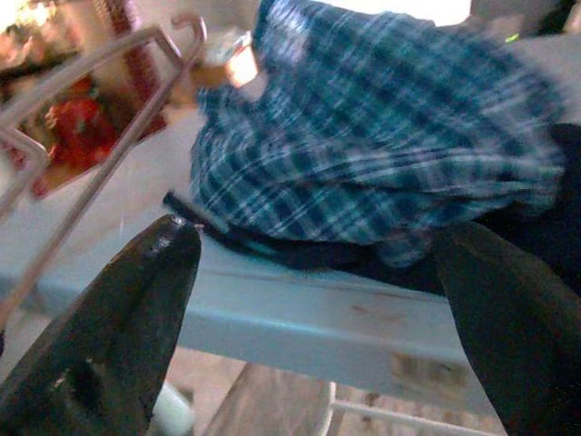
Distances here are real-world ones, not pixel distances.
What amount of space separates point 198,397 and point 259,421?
197mm

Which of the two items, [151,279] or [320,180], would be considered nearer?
[151,279]

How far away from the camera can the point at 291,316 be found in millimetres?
212

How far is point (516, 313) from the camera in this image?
0.227 ft

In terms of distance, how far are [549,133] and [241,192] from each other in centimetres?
17.8

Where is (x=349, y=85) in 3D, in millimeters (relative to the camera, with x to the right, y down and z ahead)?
(35, -75, 215)

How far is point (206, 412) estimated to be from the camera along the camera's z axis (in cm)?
97.1

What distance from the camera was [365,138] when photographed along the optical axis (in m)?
0.208

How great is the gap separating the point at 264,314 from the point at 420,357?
0.088 meters

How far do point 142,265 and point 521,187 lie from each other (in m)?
0.167

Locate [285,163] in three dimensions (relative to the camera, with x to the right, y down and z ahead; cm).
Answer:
(-0.3, -2.8, 20.8)

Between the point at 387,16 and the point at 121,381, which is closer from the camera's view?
the point at 121,381

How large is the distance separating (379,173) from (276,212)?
7.2 cm

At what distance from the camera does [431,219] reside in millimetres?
184

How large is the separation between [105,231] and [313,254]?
213 mm

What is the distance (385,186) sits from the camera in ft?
0.608

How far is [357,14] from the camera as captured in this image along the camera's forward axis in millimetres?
218

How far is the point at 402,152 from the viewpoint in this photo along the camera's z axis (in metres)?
0.183

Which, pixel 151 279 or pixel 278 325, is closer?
pixel 151 279

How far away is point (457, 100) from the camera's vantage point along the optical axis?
0.187 m

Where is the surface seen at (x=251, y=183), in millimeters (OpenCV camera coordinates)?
(-25, -19, 230)
